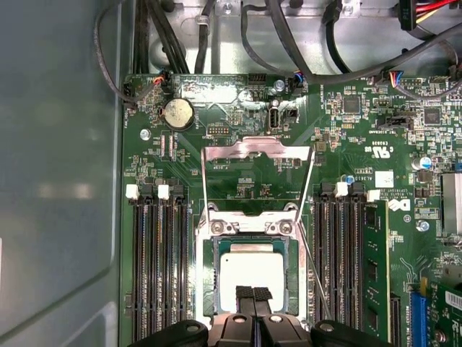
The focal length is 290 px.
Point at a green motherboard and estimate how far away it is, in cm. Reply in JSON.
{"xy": [360, 151], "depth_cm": 20.2}
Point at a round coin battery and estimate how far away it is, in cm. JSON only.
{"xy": [177, 113], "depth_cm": 19.7}
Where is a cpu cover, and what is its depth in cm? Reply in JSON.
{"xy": [256, 148], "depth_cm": 15.1}
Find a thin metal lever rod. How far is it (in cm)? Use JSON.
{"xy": [312, 264], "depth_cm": 19.1}
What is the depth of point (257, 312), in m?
0.105
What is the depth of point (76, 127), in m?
0.148
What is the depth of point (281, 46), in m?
0.220
